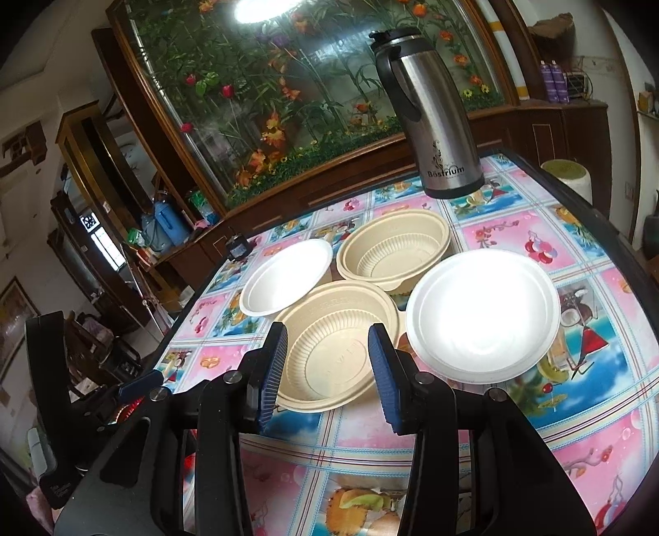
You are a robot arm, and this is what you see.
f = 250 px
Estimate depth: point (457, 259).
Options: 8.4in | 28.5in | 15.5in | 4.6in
8.4in
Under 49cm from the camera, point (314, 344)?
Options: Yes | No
Yes
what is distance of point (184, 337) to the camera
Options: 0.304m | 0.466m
0.466m
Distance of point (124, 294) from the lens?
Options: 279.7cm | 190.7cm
279.7cm
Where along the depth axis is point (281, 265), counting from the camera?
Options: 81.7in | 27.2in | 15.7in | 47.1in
15.7in
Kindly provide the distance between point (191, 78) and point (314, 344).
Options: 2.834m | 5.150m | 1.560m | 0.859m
1.560m
